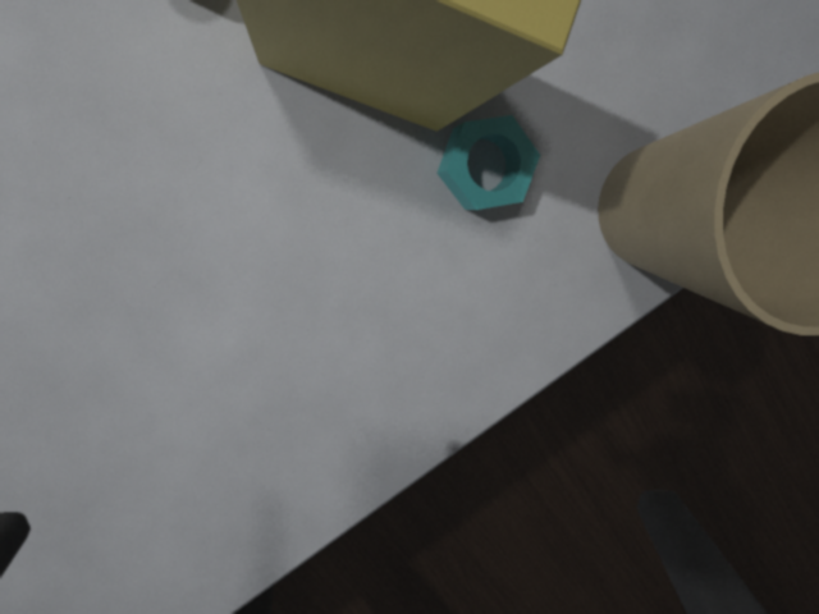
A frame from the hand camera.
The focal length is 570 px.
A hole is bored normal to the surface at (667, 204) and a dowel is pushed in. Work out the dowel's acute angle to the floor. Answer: 7 deg
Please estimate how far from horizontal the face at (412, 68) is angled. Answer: 90 deg
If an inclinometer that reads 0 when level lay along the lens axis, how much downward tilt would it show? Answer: 76 deg
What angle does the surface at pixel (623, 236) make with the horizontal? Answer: 83 deg
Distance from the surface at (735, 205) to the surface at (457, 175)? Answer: 14 cm
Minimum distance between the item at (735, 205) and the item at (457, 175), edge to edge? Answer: 4 cm
